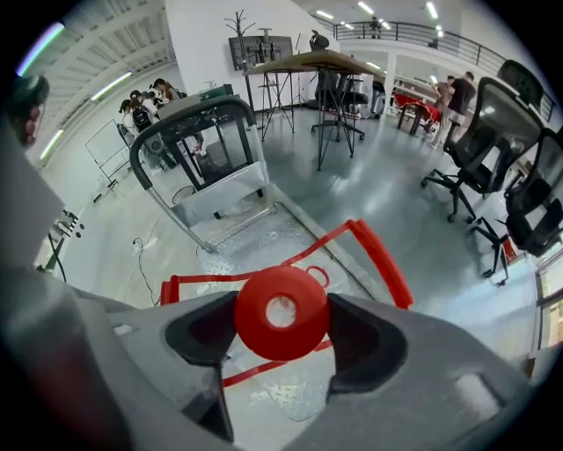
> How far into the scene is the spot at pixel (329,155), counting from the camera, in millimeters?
879 mm
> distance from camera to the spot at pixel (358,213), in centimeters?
62.2 cm
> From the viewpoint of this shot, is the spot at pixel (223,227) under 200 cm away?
Yes
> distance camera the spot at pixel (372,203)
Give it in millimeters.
645 mm
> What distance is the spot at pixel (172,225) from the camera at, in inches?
40.8 in
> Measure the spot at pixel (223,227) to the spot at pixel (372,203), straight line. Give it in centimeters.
87.7 cm
